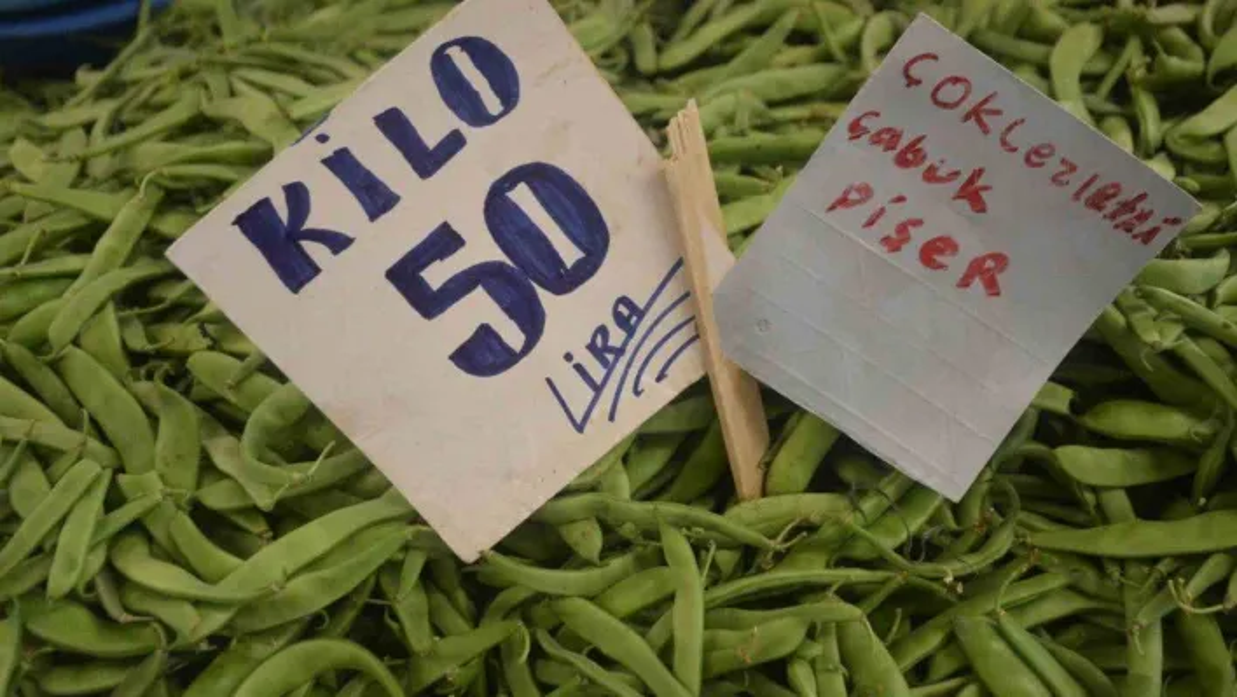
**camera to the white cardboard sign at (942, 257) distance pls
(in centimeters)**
approx. 81.9 centimeters

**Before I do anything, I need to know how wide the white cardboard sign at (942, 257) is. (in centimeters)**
approx. 18.2 centimeters

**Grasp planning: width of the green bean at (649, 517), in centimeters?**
approx. 1.3 centimeters

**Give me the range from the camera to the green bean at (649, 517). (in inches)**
approx. 33.4 inches

